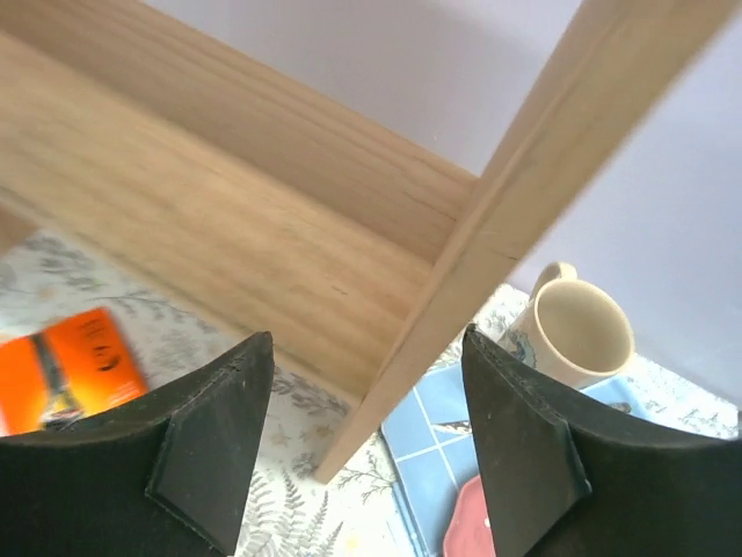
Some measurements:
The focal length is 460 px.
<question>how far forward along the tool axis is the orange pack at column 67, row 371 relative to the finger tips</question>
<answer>4.1 in</answer>
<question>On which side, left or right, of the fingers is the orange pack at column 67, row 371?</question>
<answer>left</answer>
